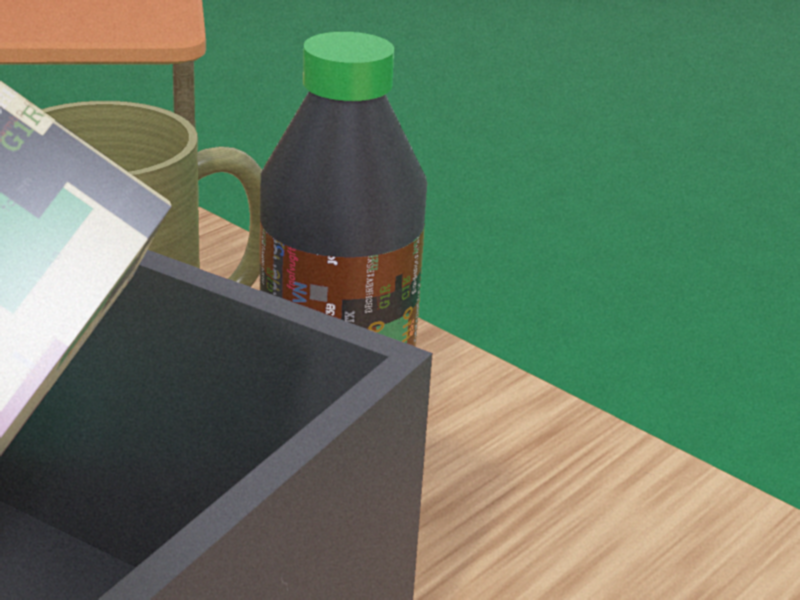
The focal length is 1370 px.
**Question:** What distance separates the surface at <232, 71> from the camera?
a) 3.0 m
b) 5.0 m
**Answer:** a) 3.0 m

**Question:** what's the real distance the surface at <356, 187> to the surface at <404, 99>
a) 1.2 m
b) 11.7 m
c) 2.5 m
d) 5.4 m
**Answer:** c) 2.5 m

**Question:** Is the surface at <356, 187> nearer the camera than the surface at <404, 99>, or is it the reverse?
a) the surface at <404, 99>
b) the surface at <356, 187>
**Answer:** b) the surface at <356, 187>

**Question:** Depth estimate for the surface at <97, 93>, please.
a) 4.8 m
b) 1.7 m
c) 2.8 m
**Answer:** c) 2.8 m

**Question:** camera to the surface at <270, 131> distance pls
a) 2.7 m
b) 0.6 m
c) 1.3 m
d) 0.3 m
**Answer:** a) 2.7 m

